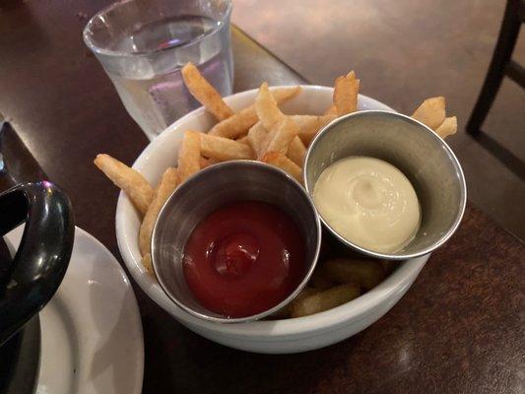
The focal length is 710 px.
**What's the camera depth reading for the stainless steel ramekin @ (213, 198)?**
28.5 centimetres.

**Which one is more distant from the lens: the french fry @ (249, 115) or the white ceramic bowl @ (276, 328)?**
The french fry.

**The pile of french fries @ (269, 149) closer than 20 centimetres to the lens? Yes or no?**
No.

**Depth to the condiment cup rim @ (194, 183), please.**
27.4 centimetres.

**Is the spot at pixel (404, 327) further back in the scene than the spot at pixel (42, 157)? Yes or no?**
No.

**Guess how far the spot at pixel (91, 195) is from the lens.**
35.4 centimetres.

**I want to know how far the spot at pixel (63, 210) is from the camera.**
20.3 centimetres.

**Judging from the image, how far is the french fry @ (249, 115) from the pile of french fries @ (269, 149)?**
3.8 centimetres.

